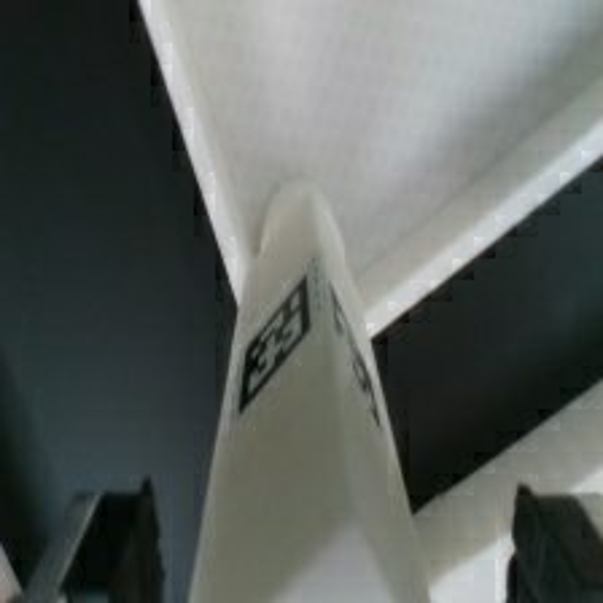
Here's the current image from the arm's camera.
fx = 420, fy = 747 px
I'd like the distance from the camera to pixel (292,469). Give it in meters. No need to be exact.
Pixel (292,469) sits about 0.07 m away.
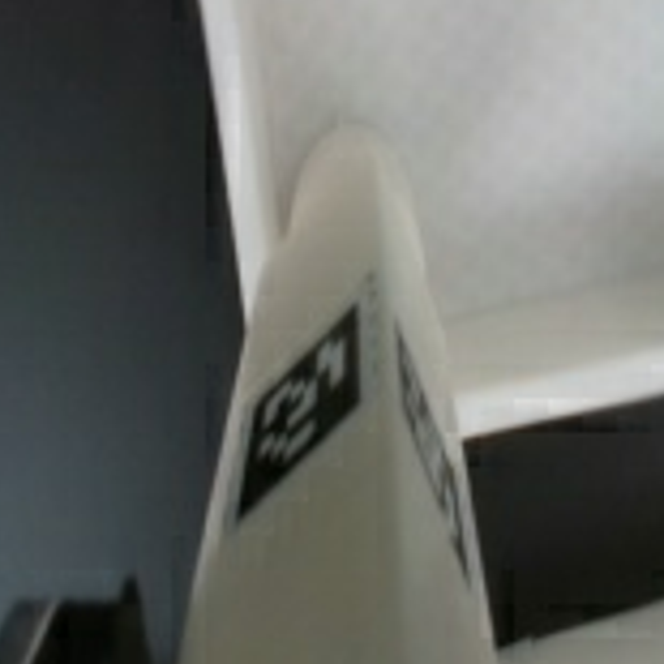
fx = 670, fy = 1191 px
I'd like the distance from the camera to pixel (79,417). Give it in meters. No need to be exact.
Pixel (79,417) sits about 0.20 m away.
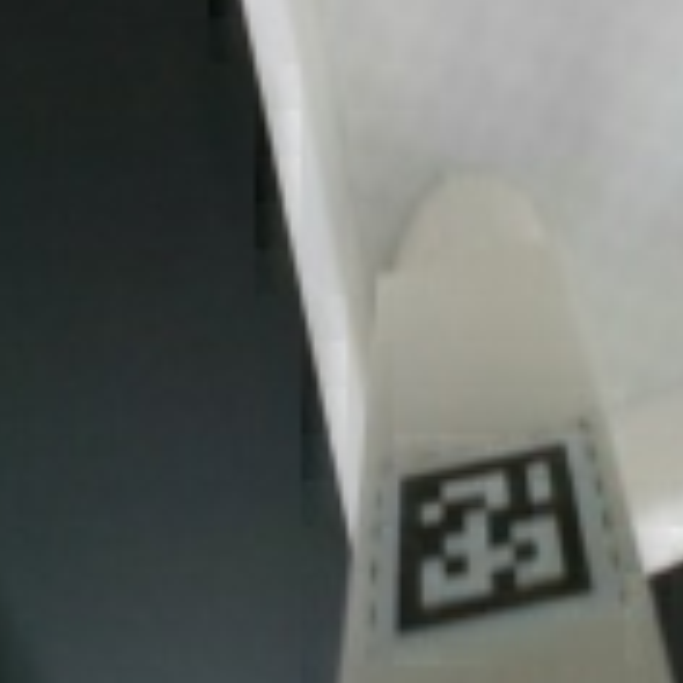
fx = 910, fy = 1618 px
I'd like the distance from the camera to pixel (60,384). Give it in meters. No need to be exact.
Pixel (60,384) sits about 0.19 m away.
